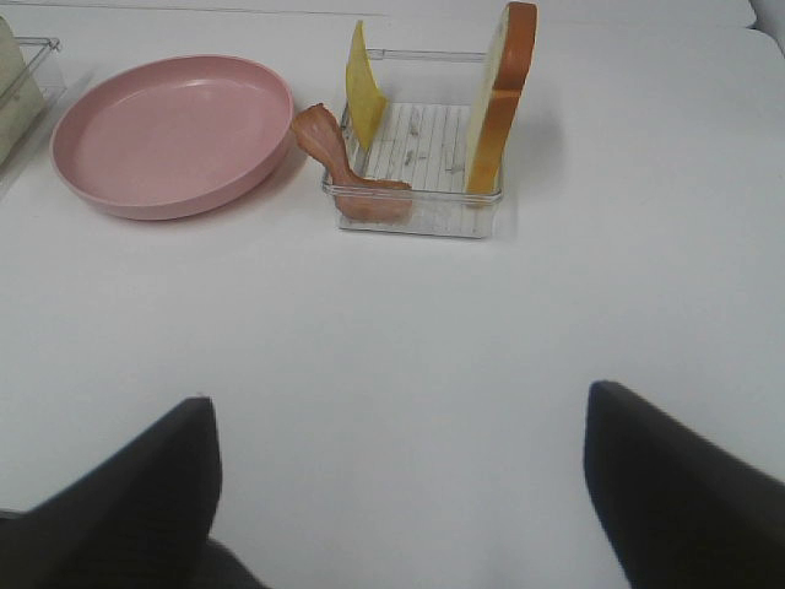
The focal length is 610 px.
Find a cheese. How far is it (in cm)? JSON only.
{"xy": [363, 86], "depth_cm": 53.3}
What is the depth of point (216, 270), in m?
0.460
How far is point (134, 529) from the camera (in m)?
0.093
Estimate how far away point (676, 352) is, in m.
0.399
